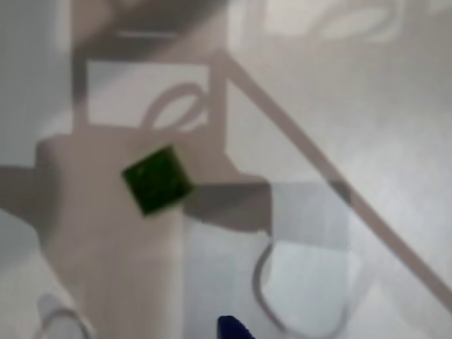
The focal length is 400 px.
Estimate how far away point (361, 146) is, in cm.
11.9
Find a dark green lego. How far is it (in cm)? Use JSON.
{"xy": [156, 179], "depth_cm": 13.5}
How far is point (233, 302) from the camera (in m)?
0.14
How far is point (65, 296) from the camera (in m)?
0.15
